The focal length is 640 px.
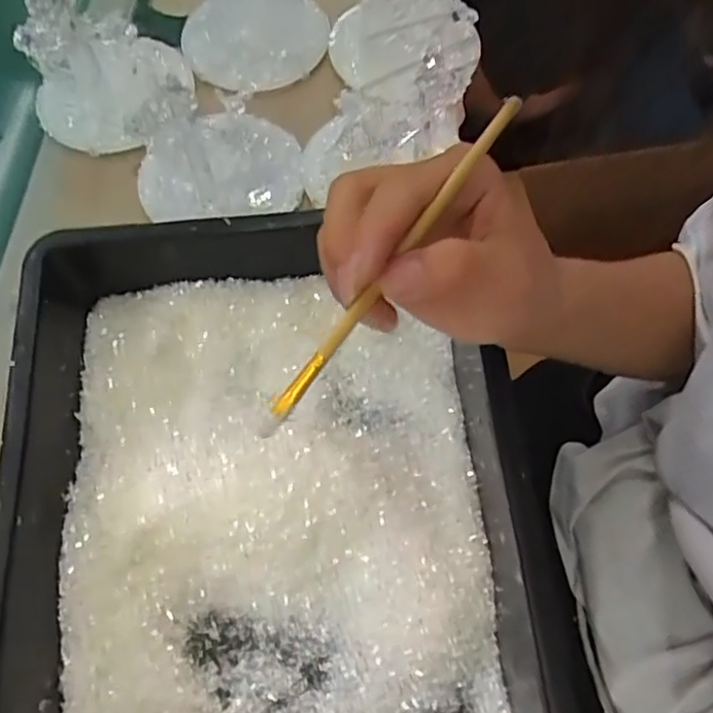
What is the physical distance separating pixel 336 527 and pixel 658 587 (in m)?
0.235

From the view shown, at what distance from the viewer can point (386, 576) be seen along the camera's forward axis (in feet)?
1.207

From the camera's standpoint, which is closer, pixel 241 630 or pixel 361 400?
pixel 241 630

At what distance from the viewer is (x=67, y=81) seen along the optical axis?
486 millimetres

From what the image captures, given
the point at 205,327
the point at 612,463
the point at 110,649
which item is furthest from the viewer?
the point at 612,463

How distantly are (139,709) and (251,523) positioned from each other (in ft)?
0.379

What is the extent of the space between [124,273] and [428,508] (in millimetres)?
242

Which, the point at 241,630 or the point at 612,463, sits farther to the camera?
the point at 612,463

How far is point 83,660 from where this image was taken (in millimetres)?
347

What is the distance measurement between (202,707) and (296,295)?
0.250m

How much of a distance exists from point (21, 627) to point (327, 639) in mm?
165

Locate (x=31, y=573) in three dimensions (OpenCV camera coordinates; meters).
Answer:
(-0.176, 0.117, 0.345)

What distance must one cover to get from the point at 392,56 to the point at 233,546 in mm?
402

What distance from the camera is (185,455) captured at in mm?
368

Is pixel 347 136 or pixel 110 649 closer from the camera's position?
pixel 110 649

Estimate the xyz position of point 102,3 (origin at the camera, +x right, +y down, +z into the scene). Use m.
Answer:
(-0.241, -0.335, 0.605)

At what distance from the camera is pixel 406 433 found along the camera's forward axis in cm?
41.6

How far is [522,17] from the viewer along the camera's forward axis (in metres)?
0.757

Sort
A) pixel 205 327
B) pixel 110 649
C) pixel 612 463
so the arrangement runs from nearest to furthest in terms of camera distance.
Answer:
1. pixel 110 649
2. pixel 205 327
3. pixel 612 463

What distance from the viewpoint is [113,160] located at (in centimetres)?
52.5

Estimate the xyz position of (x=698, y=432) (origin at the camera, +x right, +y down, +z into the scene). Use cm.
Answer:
(18.8, 4.2, 35.1)

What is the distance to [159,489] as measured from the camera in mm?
357

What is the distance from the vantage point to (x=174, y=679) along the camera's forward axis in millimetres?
358
